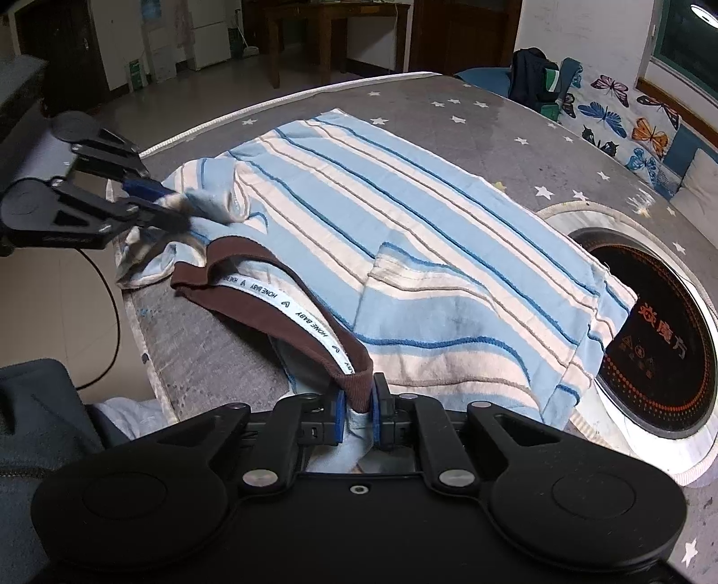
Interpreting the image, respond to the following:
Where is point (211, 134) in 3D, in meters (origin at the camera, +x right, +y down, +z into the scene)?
(-0.207, -0.229, 0.396)

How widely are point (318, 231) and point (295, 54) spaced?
13.086ft

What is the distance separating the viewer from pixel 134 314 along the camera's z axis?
0.215 meters

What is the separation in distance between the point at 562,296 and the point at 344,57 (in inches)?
130.83

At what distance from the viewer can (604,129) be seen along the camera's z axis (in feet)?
3.642

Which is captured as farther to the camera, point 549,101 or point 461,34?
point 461,34

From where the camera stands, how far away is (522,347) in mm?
195

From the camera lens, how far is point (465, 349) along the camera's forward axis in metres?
0.154

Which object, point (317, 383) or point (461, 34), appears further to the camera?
point (461, 34)

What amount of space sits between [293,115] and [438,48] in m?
2.485

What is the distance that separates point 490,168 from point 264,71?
11.291 ft

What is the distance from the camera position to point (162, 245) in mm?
239

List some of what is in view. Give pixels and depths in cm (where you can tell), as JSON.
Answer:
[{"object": "striped garment", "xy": [404, 251], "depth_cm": 23.0}, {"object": "brown waistband", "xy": [278, 292], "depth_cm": 16.3}, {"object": "round recessed cooktop", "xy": [660, 341]}, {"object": "dark bag", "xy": [533, 81], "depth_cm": 101.2}]

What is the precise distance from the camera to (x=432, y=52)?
2.085 meters

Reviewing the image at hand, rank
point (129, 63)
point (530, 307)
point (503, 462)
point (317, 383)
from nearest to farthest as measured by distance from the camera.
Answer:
point (503, 462) < point (317, 383) < point (530, 307) < point (129, 63)

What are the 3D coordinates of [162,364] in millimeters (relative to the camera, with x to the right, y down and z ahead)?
(-130, 42, 191)

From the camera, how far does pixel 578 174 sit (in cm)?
37.0

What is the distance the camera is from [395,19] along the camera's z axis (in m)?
1.939
